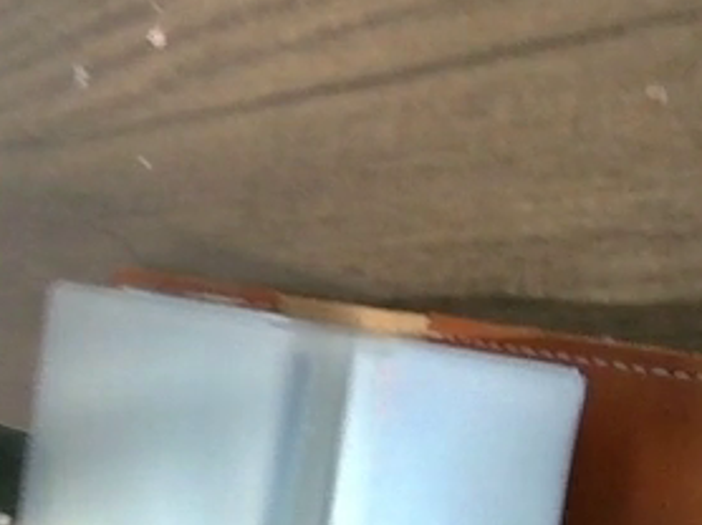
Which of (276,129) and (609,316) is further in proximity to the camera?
(276,129)

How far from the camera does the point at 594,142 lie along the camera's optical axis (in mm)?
152

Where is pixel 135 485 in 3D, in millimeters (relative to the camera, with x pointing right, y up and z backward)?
(-39, -41, -176)

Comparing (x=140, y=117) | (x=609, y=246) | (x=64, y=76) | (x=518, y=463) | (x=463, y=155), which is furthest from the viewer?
(x=64, y=76)

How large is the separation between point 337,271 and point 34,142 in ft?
0.41

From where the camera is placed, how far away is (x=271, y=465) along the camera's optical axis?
0.16 metres

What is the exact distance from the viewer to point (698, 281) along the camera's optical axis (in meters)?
0.14

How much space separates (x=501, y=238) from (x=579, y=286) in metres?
0.02

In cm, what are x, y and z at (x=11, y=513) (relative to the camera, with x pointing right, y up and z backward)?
(-6.6, -4.8, -18.6)

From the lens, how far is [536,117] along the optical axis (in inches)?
6.31

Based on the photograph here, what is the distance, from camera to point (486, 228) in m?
0.16

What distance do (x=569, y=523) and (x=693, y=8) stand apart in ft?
0.25

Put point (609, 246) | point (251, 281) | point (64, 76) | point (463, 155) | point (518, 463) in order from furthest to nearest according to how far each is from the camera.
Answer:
point (64, 76) → point (251, 281) → point (463, 155) → point (609, 246) → point (518, 463)

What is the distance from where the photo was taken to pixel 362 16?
19.2 cm

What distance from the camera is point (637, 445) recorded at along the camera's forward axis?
0.13 metres

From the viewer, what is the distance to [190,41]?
0.756 feet

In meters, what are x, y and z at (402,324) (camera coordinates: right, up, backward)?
(0.009, -0.011, -0.165)

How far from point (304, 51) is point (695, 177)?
0.297ft

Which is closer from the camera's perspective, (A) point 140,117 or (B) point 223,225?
(B) point 223,225

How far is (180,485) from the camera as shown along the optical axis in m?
0.17

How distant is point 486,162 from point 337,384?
0.04 meters

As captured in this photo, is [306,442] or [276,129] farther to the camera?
[276,129]

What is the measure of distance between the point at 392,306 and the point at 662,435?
2.37 inches
